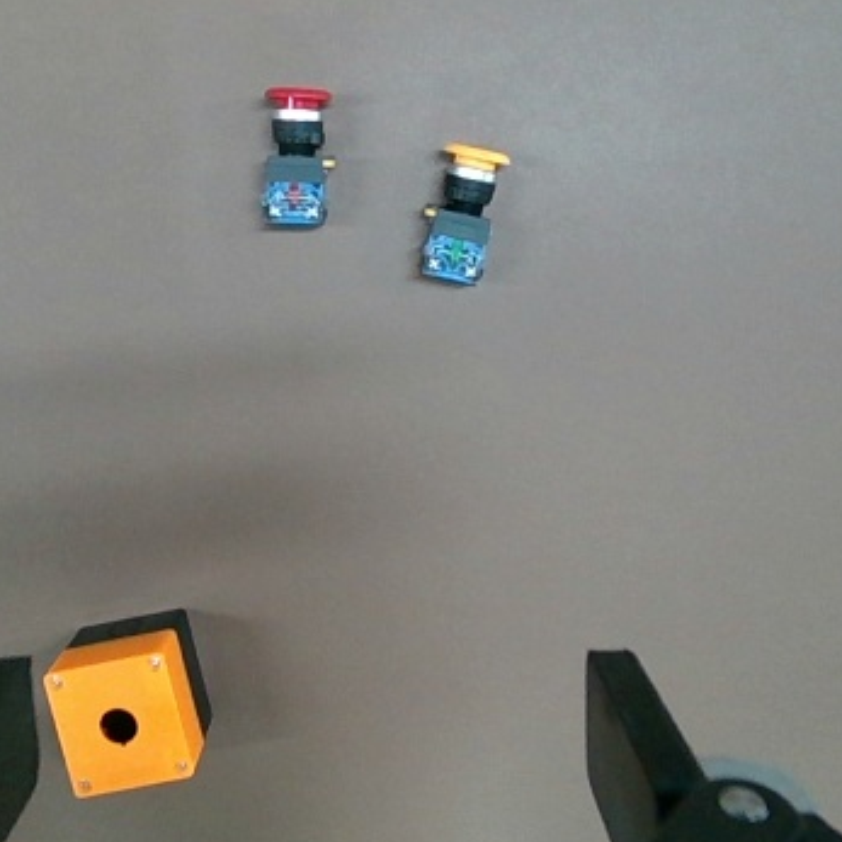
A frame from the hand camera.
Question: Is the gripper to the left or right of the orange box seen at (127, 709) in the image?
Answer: right

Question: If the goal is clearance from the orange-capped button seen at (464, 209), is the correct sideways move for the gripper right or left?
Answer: left

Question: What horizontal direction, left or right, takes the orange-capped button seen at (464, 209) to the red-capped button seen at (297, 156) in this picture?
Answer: left

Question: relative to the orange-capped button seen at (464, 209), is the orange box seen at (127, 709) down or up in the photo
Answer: down

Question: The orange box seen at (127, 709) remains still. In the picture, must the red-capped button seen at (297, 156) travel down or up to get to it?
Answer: down

